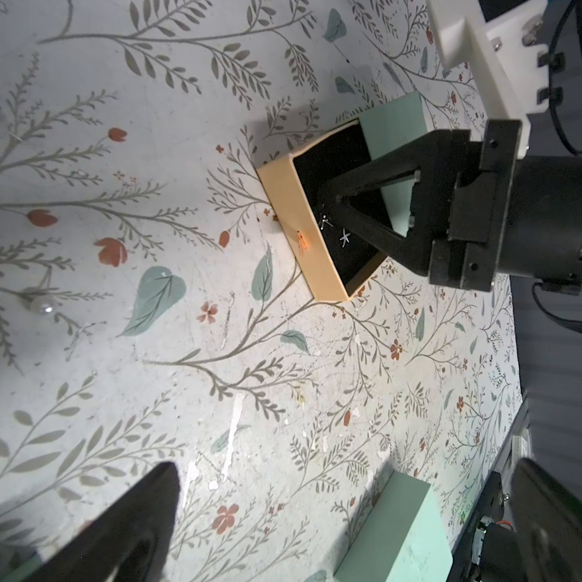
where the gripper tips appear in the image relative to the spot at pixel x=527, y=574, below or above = above
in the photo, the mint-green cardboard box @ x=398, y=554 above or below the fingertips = below
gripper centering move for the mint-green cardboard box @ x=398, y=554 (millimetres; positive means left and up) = [-40, -178]
